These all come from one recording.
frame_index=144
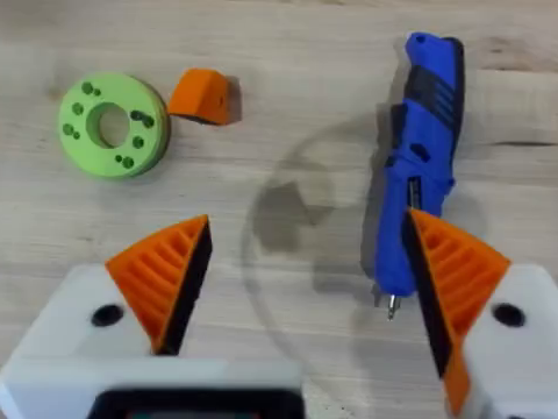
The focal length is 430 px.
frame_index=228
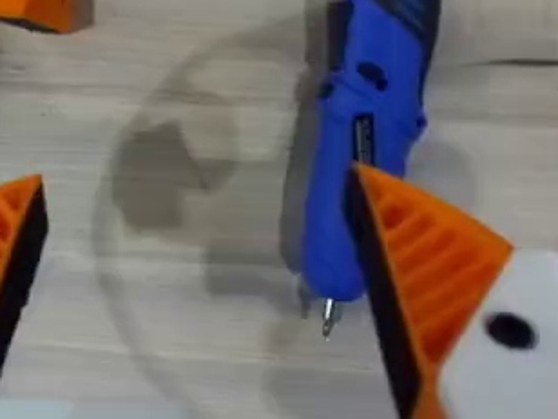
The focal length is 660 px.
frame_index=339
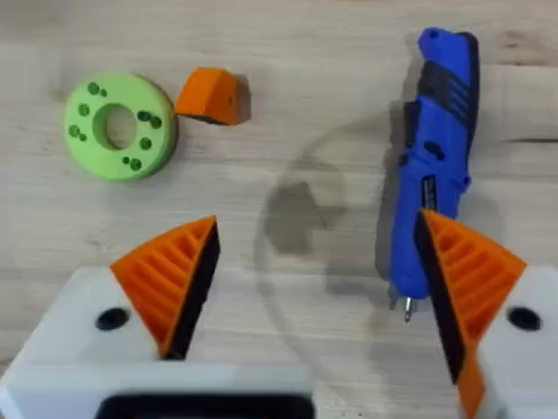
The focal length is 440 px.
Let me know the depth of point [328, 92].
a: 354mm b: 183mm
a
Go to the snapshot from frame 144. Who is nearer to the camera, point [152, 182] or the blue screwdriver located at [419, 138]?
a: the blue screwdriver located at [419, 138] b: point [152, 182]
a
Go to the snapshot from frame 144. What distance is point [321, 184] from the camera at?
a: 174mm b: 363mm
b
